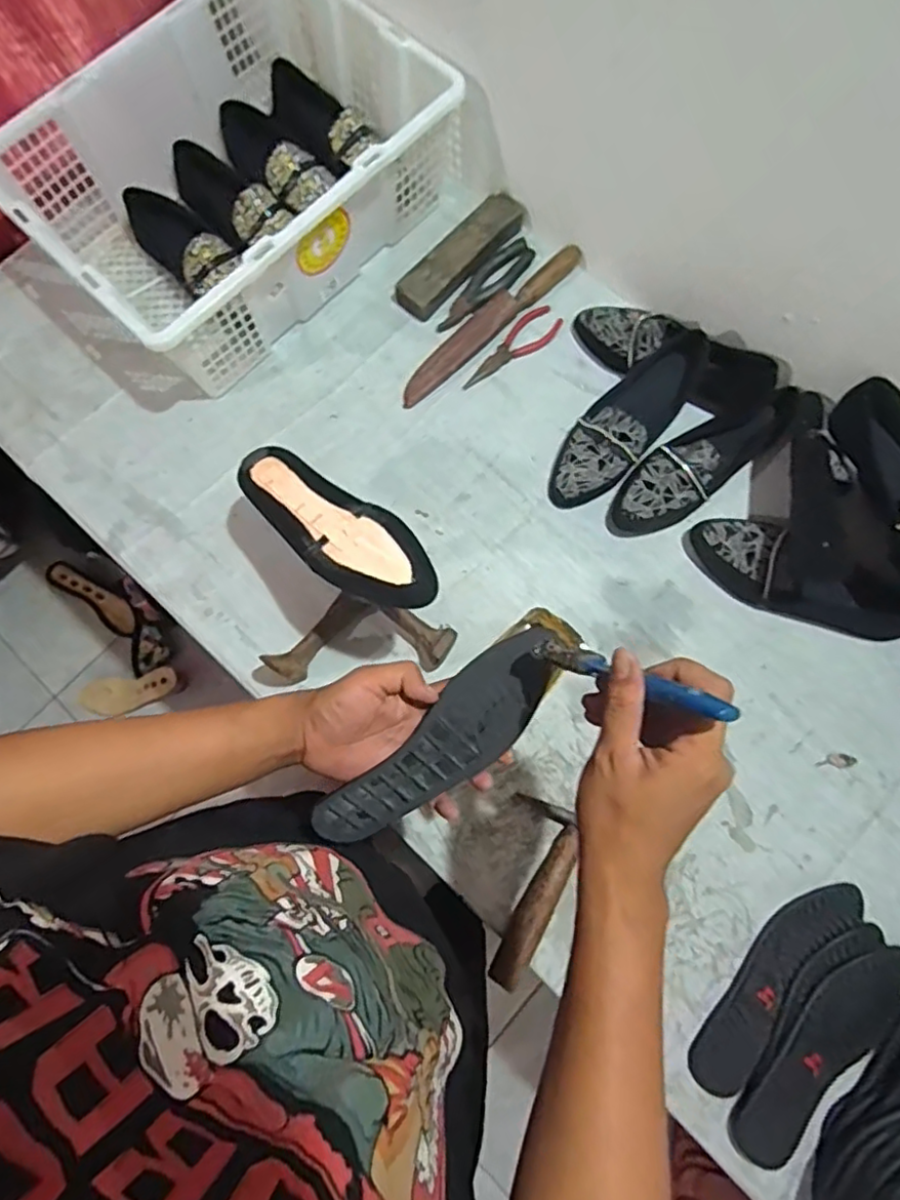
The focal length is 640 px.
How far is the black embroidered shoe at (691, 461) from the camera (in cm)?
76.2
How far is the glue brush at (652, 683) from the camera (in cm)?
38.8
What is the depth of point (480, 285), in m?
0.842
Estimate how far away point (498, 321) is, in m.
0.819
